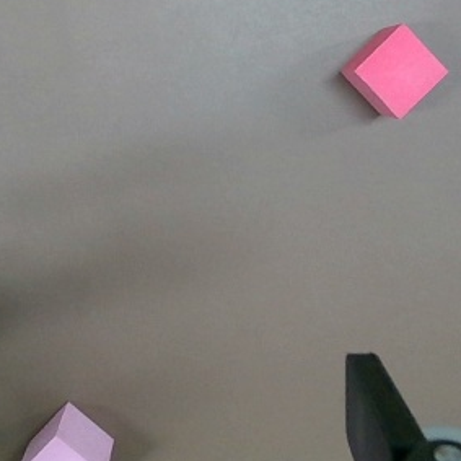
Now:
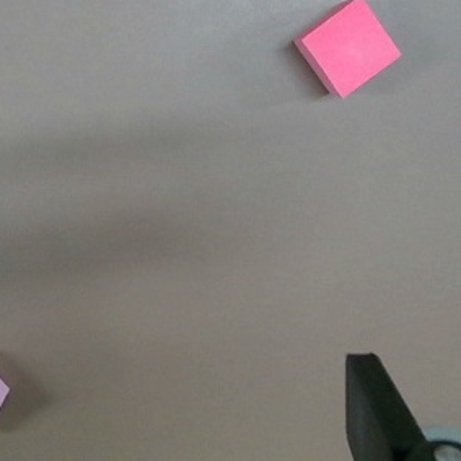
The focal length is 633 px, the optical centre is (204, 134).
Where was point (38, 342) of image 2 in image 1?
[135, 391]
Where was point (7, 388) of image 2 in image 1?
[111, 440]
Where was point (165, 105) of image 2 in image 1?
[228, 147]
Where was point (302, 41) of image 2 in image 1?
[353, 71]
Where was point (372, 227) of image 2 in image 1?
[438, 235]
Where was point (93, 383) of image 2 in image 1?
[193, 423]
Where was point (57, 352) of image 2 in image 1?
[155, 398]
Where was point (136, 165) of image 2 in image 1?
[208, 208]
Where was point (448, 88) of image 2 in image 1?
out of view
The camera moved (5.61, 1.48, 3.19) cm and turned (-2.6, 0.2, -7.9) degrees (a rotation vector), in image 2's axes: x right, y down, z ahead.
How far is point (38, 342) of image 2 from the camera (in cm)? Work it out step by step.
In image 1: (135, 391)
Lens distortion: small
Without the rotation = (135, 391) rotated by (2.6, -0.2, 7.9) degrees = (102, 347)
Parallax in x = 102 - 38 = 64 px
Pixels from centre = 102 - 204 = -102 px
Depth = (focal length × move right - pixels from centre × move ahead) / parallax = (633 × 5.61 - (-102) × 3.19) / 64 = (3551.13 - (-325.38)) / 64 = 3876.51 / 64 = 60.6 cm
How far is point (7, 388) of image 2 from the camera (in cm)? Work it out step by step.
In image 1: (111, 440)
Lens distortion: small
Without the rotation = (111, 440) rotated by (2.6, -0.2, 7.9) degrees = (72, 390)
Parallax in x = 72 - 7 = 65 px
Pixels from centre = 72 - 204 = -132 px
Depth = (focal length × move right - pixels from centre × move ahead) / parallax = (633 × 5.61 - (-132) × 3.19) / 65 = (3551.13 - (-421.08)) / 65 = 3972.21 / 65 = 61.1 cm
